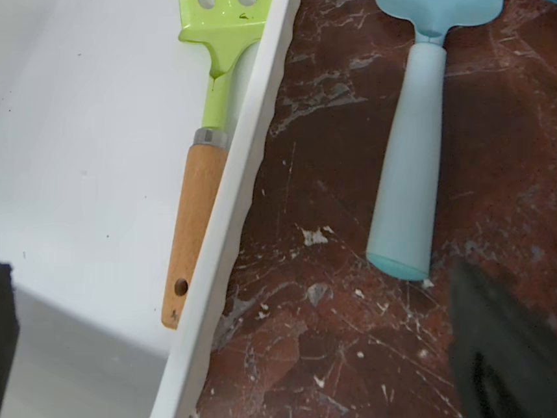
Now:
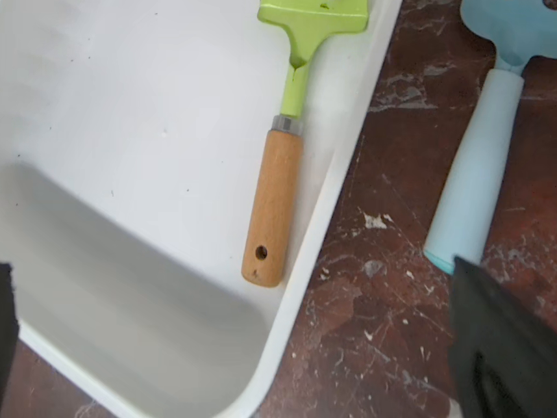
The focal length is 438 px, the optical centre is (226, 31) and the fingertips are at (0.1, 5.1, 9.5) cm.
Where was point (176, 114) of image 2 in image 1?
[95, 152]
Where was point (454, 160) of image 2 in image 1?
[386, 148]
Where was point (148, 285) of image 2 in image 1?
[56, 358]
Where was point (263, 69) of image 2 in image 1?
[184, 88]
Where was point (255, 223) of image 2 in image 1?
[175, 254]
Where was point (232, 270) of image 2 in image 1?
[151, 319]
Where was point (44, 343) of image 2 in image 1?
out of view
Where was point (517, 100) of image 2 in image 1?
[442, 71]
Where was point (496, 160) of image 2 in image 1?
[431, 138]
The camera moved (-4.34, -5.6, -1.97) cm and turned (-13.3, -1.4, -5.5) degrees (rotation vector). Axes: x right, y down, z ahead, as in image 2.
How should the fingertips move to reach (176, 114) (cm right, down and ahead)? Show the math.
In image 1: (95, 152)
Lens distortion: small
Corrected for the turn = (95, 152) rotated by (13.3, 1.4, 5.5) degrees = (105, 35)
Shift in y = 35 - 114 = -79 px
Pixels from centre = 35 - 31 = 4 px
Depth = (focal length * move down - pixels from centre * move ahead) / shift = (438 * (-5.6) - 4 * (-1.97)) / (-79) = (-2452.8 - (-7.88)) / (-79) = -2444.92 / (-79) = 30.9 cm
Right of the camera ≈ -3.5 cm
Down from the camera ≈ 5.4 cm
From the fingertips = (right, down, depth) - fingertips = (-3.5, 5.4, 30.9) - (0.1, 5.1, 9.5) = (-3.6, 0.3, 21.4) cm
Would the fingertips close on that exact spot? no
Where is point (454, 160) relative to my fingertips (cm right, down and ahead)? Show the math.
In image 1: (386, 148)
Lens distortion: small
Corrected for the turn = (386, 148) rotated by (13.3, 1.4, 5.5) degrees = (385, 59)
Shift in y = 59 - 160 = -101 px
Pixels from centre = 59 - 31 = 28 px
Depth = (focal length * move down - pixels from centre * move ahead) / shift = (438 * (-5.6) - 28 * (-1.97)) / (-101) = (-2452.8 - (-55.16)) / (-101) = -2397.64 / (-101) = 23.7 cm
Right of the camera ≈ 12.3 cm
Down from the camera ≈ 6.5 cm
From the fingertips = (right, down, depth) - fingertips = (12.3, 6.5, 23.7) - (0.1, 5.1, 9.5) = (12.2, 1.4, 14.2) cm
Would the fingertips close on that exact spot? no
